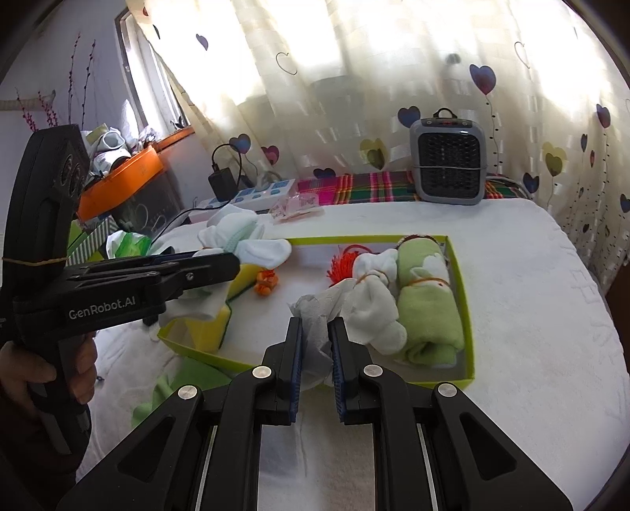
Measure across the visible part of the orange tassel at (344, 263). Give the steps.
Physical span ≈ 5.0 cm
Endpoints: (330, 281), (359, 244)
Span in pixels = √((359 − 330)² + (281 − 244)²) = 47 px
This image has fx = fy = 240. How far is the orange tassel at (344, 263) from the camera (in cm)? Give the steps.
Depth = focal length × physical span ÷ span in pixels = 240 × 5.0 ÷ 47 = 25.5 cm
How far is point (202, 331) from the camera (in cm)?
19.8
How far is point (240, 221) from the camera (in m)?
0.169
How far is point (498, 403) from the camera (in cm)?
11.7
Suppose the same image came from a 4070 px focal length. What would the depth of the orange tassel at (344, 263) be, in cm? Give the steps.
Depth = focal length × physical span ÷ span in pixels = 4070 × 5.0 ÷ 47 = 433.0 cm
